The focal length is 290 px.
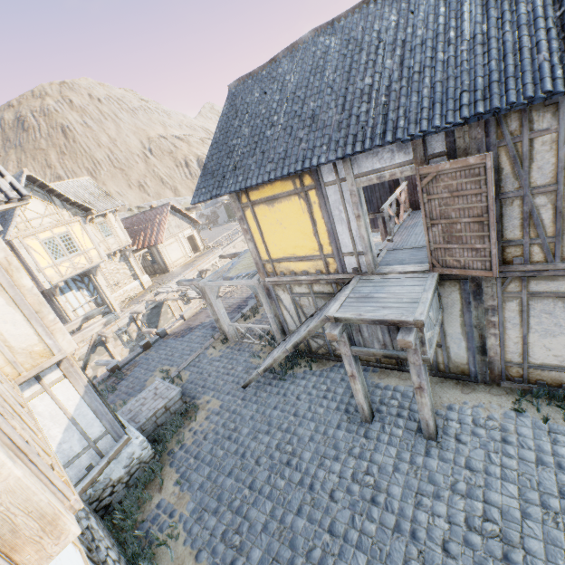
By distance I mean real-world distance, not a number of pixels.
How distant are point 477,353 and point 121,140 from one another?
313 ft

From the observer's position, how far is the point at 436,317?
6.09 metres

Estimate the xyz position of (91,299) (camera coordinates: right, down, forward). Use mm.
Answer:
(-13211, 1155, 20152)

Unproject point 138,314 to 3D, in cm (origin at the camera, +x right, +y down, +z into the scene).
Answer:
(-1010, 224, 2034)

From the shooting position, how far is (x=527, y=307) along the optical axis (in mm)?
5672

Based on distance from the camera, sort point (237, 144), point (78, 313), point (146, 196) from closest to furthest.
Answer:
point (237, 144) < point (78, 313) < point (146, 196)

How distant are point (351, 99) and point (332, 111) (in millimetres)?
435

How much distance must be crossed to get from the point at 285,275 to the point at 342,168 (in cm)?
354

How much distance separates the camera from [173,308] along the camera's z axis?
23.8 meters

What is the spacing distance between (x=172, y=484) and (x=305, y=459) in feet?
11.2

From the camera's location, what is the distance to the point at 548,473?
5.02 meters

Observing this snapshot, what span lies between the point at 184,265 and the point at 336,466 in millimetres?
25904

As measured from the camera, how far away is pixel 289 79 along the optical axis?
776cm

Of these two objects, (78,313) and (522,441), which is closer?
(522,441)

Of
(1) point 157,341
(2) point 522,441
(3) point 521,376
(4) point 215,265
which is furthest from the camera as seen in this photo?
(4) point 215,265

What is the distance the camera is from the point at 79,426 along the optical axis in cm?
672

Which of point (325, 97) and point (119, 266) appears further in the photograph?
point (119, 266)

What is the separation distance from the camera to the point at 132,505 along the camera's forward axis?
23.0ft

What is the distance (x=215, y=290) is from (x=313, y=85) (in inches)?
292

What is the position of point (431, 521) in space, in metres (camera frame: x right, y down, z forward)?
(2.53, 4.05, 4.95)

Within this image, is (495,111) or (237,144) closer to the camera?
(495,111)

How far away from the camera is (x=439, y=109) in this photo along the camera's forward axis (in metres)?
4.60

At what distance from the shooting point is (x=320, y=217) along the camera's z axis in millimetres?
7111
